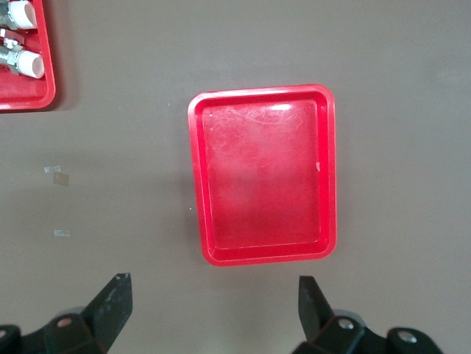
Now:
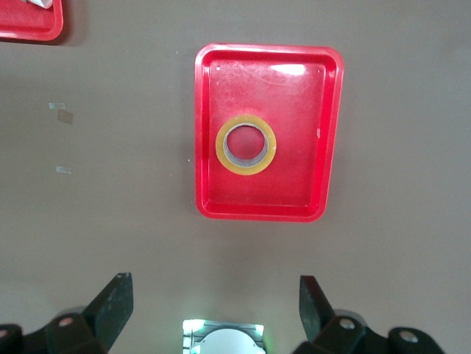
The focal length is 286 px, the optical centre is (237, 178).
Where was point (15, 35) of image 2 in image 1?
[9, 106]
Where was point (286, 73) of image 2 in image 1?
[278, 112]
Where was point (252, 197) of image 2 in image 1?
[259, 239]
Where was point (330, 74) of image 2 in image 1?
[322, 108]
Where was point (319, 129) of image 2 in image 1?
[318, 162]
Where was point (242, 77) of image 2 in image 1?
[235, 121]
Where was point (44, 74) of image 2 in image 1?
[38, 140]
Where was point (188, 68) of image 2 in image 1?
[181, 118]
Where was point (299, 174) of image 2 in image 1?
[305, 209]
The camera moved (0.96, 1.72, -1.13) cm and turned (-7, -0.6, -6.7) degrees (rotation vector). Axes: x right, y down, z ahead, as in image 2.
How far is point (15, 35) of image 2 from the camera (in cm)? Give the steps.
Match in image 1: (9, 106)
Lens distortion: small
Corrected for the turn = (9, 106) rotated by (7, 0.6, 6.7) degrees = (16, 41)
Parallax in y = 41 − 35 = 6 px, too small to triangulate
Estimated depth ≈ 49.8 cm
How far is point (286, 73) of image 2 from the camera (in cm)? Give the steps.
Match in image 1: (278, 112)
Lens distortion: small
Corrected for the turn = (278, 112) rotated by (7, 0.6, 6.7) degrees = (292, 80)
Parallax in y = 80 − 73 = 7 px, too small to triangulate
Estimated depth ≈ 52.9 cm
